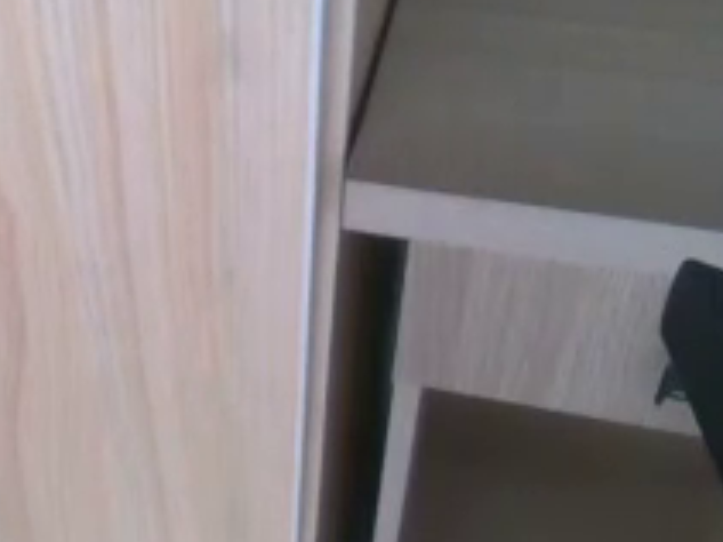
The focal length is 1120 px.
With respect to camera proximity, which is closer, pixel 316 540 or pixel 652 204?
pixel 652 204

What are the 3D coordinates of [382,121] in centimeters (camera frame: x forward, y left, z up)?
(50.2, -0.7, 6.4)

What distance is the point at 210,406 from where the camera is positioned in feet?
1.941

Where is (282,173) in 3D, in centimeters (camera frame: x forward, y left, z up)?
(47.6, 3.4, 4.0)

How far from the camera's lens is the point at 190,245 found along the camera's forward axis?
1.674 ft

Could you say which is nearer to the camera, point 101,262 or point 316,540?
point 101,262

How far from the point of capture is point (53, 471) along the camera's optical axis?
655mm

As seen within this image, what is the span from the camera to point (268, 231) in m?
0.500

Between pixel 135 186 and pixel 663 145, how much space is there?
8.76 inches

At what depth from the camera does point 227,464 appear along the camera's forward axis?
625 millimetres

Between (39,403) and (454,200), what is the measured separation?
0.897 ft

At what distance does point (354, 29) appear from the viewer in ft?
1.455

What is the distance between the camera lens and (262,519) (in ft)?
2.163

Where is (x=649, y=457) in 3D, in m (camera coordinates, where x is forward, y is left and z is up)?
(1.036, -0.246, -0.165)

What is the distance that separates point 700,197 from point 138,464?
33.3cm

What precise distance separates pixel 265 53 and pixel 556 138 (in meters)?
0.137

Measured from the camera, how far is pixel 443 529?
3.202 ft

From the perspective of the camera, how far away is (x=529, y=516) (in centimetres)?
99.2

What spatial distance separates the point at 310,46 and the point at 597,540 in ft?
2.183

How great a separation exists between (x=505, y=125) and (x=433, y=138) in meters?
0.032

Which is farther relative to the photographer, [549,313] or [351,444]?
[351,444]
